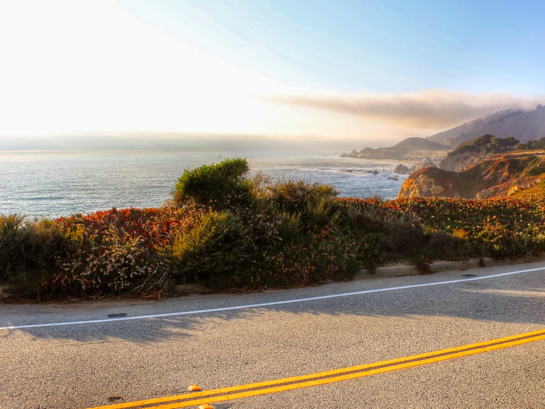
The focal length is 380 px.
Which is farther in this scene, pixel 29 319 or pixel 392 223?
pixel 392 223

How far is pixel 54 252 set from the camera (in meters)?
8.79

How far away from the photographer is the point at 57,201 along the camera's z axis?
46.4 metres

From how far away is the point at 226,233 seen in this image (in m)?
8.61

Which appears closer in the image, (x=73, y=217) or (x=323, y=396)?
(x=323, y=396)

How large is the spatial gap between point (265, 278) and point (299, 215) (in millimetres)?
2803

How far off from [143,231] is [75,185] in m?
60.6

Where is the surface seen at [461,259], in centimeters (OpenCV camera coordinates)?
(467, 136, 903)

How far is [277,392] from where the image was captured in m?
4.18

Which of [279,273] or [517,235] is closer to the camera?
[279,273]

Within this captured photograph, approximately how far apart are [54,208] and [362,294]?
137ft

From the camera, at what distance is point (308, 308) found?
6.72m

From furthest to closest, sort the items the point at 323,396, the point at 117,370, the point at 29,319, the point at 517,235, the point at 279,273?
the point at 517,235 → the point at 279,273 → the point at 29,319 → the point at 117,370 → the point at 323,396

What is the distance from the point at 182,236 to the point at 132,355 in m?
3.67

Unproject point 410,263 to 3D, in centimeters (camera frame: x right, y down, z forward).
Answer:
(333, 143, 890)

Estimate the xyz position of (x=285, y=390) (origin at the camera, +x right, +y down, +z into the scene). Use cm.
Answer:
(15, 205, 420)

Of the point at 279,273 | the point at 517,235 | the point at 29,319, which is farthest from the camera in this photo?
the point at 517,235

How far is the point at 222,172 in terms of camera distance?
442 inches

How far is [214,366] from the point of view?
15.8ft

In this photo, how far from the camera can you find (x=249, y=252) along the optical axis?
8.88 m

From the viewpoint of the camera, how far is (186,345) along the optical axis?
5.43 metres

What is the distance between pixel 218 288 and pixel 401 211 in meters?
6.49

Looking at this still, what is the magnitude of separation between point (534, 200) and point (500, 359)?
1199cm
